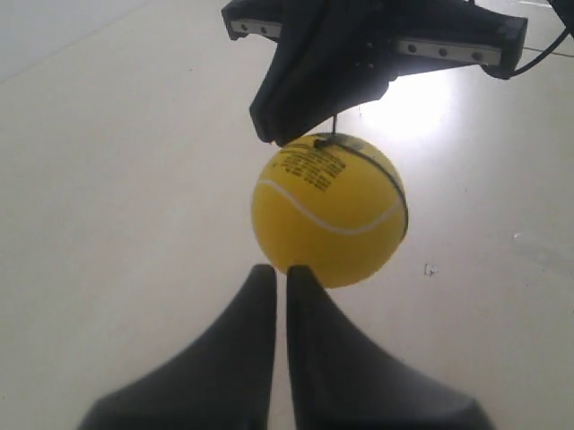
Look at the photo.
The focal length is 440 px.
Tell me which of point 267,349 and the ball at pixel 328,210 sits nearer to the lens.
point 267,349
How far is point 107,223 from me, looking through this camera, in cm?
35.3 cm
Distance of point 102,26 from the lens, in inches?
25.9 in
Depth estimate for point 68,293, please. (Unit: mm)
301 mm
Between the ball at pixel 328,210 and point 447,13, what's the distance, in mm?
100 mm
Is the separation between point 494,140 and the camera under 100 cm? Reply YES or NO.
YES
